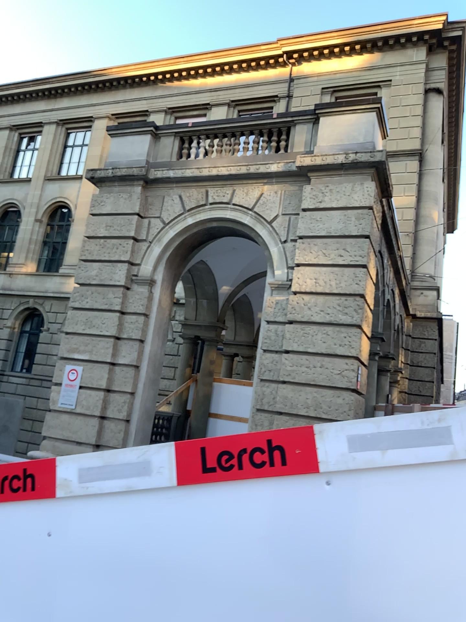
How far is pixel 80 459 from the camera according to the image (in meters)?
1.94

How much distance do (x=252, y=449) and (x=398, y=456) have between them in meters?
0.46

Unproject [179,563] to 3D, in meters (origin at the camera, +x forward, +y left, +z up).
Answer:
(1.73, 0.18, -0.87)

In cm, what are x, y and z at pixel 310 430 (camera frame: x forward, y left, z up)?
(167, -25, -41)

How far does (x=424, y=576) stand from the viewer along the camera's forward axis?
1.48 metres

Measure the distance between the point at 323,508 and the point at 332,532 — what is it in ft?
0.24

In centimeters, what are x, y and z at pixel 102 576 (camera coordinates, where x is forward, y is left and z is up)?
(182, 46, -95)

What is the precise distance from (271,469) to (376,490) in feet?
1.09

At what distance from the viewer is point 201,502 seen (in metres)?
1.76

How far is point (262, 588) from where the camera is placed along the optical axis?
1.62 metres

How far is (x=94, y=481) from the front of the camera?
6.21ft

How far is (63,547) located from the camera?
190cm

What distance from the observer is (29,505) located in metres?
1.98

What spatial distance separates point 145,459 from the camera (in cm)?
184

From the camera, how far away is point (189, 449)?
5.93 ft
